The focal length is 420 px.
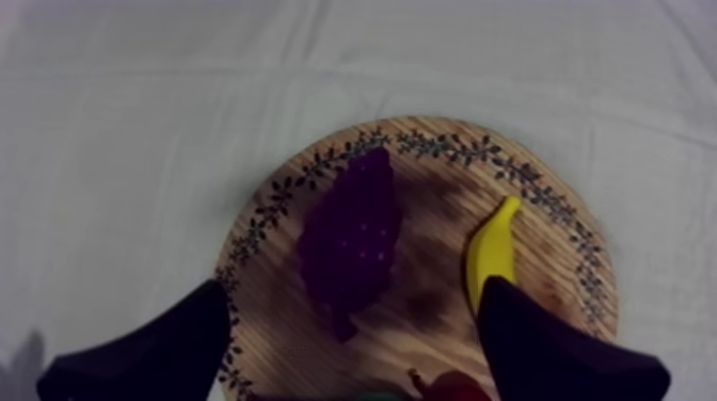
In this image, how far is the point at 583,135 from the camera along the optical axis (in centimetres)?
29.6

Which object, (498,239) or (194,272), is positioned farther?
(194,272)

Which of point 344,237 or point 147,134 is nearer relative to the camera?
point 344,237

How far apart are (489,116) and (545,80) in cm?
6.1

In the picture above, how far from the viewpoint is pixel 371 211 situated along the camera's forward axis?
261 mm

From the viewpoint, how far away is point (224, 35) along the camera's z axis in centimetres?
34.5

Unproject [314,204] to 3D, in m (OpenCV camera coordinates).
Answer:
(-0.041, 0.002, 0.307)

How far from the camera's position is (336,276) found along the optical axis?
25.9 centimetres

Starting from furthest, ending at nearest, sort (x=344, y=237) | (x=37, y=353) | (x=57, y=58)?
(x=57, y=58) → (x=37, y=353) → (x=344, y=237)

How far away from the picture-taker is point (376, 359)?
0.900 ft

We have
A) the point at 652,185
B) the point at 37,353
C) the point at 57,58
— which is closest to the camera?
the point at 652,185

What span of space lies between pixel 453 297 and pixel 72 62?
1.551 ft

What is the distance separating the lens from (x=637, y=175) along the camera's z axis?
28.7 cm

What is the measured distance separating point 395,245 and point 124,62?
0.330 meters

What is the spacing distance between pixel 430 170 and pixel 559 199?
0.325 ft

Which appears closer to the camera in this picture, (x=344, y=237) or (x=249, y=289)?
(x=344, y=237)

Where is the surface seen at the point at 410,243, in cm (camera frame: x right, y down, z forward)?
(2.8, 2.9, 28.9)

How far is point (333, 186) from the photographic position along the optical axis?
0.922 feet

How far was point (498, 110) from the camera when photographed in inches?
12.10

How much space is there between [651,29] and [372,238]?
330 mm

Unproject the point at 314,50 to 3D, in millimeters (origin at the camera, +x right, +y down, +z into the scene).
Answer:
(-47, -127, 331)

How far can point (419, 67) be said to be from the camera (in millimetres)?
318

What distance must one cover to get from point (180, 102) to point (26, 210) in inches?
9.19
